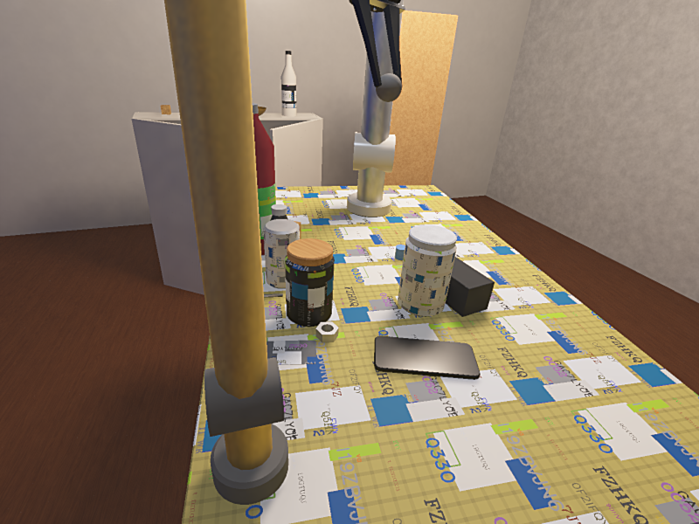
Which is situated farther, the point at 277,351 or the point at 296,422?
the point at 277,351

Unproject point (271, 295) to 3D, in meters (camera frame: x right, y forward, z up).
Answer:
(-0.146, 0.731, -0.063)

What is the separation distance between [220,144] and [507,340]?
1.893 ft

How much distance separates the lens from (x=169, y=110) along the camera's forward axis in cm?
186.5

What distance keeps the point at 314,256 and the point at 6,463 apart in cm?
135.2

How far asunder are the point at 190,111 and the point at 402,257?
0.683 m

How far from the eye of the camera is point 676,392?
0.578 m

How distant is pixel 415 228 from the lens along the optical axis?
686mm

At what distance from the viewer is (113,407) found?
1430mm

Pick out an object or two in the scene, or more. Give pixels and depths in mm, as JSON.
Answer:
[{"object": "can", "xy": [276, 249], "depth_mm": 715}, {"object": "jar", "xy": [309, 281], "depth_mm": 613}, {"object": "nut", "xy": [327, 332], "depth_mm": 626}, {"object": "ball", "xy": [389, 87], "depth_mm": 576}]

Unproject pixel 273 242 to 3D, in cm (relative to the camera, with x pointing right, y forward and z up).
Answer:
(-13.9, 71.0, 3.6)

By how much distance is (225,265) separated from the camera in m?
0.292

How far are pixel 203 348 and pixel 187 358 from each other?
7.9 centimetres

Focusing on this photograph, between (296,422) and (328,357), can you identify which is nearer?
(296,422)

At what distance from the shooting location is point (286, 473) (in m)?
0.424

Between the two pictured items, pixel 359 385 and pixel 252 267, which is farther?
pixel 359 385

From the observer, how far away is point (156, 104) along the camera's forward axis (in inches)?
98.95

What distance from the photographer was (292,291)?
631 mm
